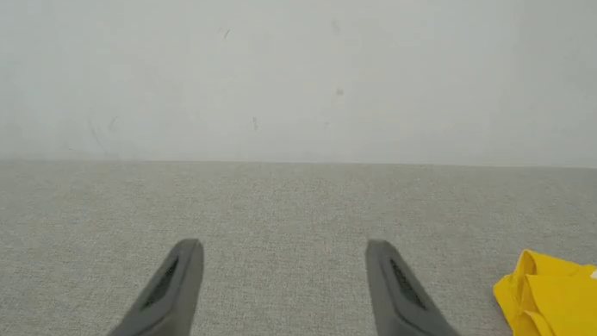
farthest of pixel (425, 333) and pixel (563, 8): Pixel (563, 8).
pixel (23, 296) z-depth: 29.2 cm.
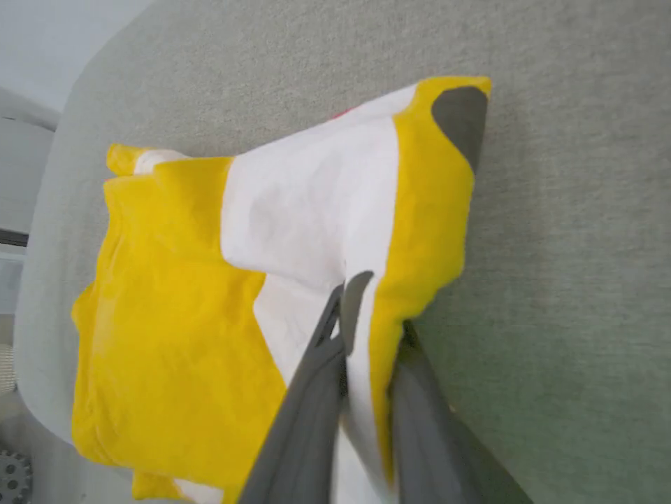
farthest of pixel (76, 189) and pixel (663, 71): Pixel (76, 189).
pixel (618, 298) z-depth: 8.9 cm.
